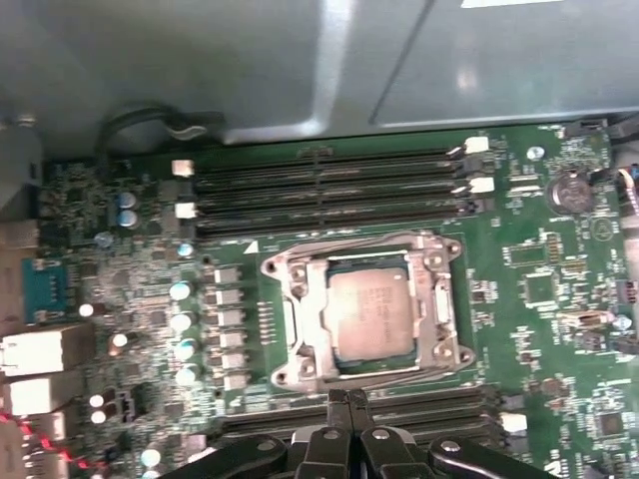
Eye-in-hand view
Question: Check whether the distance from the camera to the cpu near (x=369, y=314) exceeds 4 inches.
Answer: Yep.

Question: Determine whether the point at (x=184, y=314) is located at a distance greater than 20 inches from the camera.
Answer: Nope.

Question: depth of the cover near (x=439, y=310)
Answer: 7.8 inches.

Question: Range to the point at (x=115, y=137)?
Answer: 7.1 inches.

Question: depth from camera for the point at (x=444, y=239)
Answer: 8.0 inches.

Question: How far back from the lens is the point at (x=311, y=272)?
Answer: 7.6 inches.

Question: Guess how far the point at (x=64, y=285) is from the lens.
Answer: 7.6 inches.

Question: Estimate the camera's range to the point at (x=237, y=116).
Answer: 7.1 inches.

